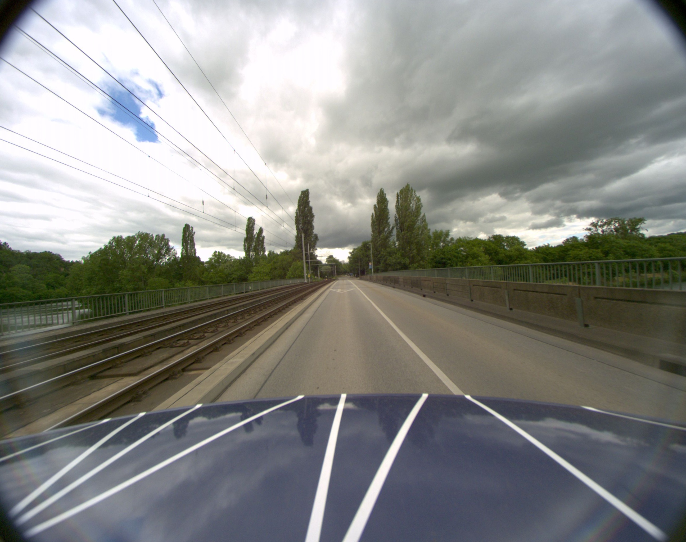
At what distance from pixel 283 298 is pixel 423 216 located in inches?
2477

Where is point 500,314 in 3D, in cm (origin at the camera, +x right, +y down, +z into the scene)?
(471, 123, 729)

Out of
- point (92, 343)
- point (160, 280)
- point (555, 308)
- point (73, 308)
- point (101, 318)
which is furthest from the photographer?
point (160, 280)

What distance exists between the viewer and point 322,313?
983 cm

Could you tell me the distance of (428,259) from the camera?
67868mm

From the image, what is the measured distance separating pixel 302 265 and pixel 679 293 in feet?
202

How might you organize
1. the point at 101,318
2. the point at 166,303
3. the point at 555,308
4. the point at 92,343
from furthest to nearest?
the point at 166,303 > the point at 101,318 > the point at 92,343 > the point at 555,308

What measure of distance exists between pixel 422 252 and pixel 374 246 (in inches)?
582

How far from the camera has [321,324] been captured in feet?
25.6

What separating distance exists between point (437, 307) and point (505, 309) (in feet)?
10.9

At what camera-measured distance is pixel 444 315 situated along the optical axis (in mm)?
8605

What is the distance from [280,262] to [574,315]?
68.6 meters

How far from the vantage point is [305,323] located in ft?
26.4

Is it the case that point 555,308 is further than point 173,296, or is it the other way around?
point 173,296

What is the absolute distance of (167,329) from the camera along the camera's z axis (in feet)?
26.8

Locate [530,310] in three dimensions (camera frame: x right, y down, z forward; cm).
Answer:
(471, 92, 610)

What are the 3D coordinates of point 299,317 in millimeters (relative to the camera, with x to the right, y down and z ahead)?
(-1643, 1622, 8849)

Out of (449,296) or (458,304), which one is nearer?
(458,304)

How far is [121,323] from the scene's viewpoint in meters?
9.55

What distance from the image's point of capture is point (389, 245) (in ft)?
262

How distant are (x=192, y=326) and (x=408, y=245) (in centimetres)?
6560

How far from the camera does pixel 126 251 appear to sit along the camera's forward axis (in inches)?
3143

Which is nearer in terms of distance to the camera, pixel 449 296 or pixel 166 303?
pixel 449 296
